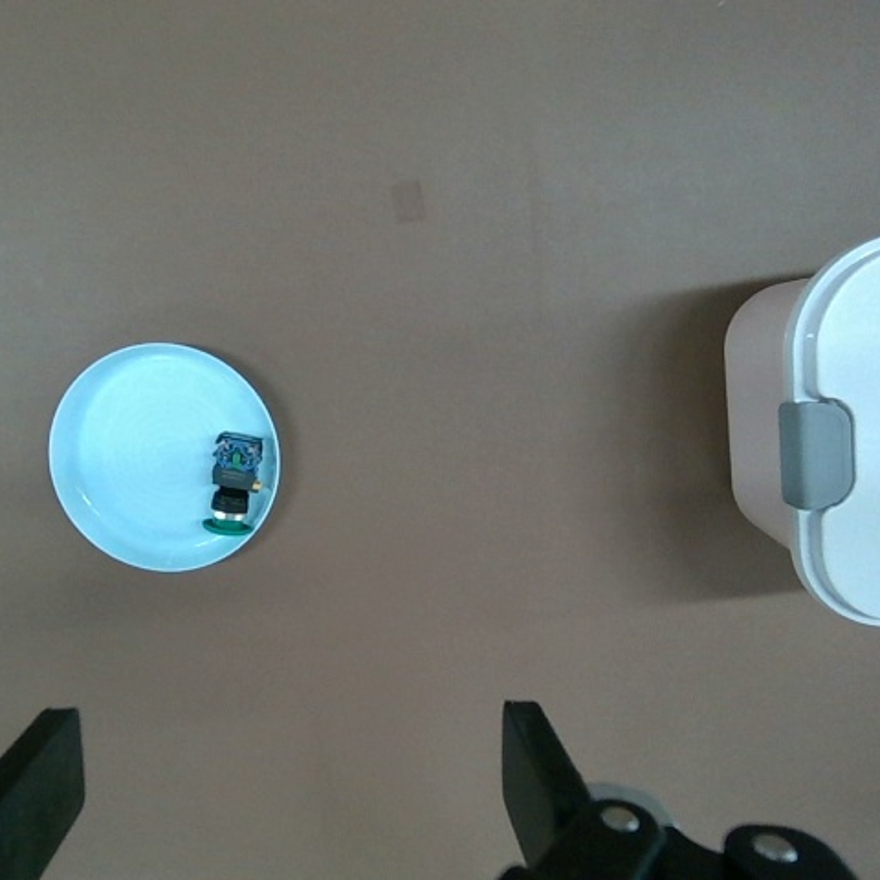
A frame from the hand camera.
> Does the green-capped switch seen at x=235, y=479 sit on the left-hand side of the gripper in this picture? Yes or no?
yes
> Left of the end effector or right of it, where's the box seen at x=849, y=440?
right
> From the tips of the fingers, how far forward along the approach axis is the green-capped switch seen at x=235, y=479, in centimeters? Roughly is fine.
39
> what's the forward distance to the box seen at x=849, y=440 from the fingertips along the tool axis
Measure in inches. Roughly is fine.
10
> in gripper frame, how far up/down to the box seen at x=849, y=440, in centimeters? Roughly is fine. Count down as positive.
-4
